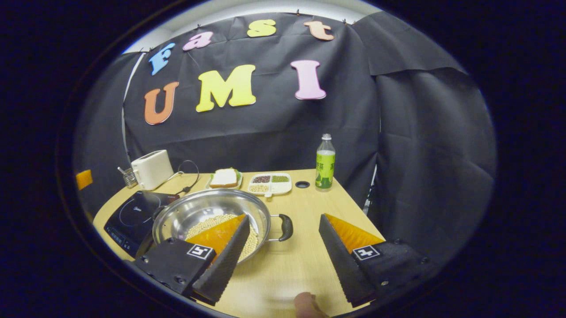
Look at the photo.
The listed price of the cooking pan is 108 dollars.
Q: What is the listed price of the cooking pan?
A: 108 dollars.
Q: Depth-wise, how much farther is the spot at pixel (349, 73) than the table at (305, 198)? Answer in a sentence.
A: From the viewpoint, the spot at pixel (349, 73) is farther than the table at (305, 198) by approximately 18.6 cm.
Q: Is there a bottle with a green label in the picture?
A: Yes, a bottle with a green label is present.
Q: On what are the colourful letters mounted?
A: On the black curtain.
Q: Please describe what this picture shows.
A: A fisheye view shows two gripper fingers over a light wooden table holding a metal pan, a toaster and other kitchen items, with colourful letters on a black curtain behind it.
Q: camera to the pot at (208, 212) distance pls
Answer in a sentence.
A: Relative to the camera, the pot at (208, 212) sits at a depth of 32.5 cm.
